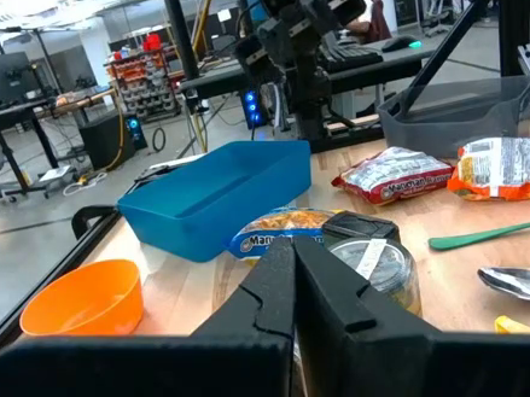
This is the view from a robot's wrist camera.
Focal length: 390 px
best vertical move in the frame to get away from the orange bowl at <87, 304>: up
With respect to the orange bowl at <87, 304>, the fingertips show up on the right side of the frame.
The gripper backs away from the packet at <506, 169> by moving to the left.
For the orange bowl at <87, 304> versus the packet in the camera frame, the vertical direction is down.
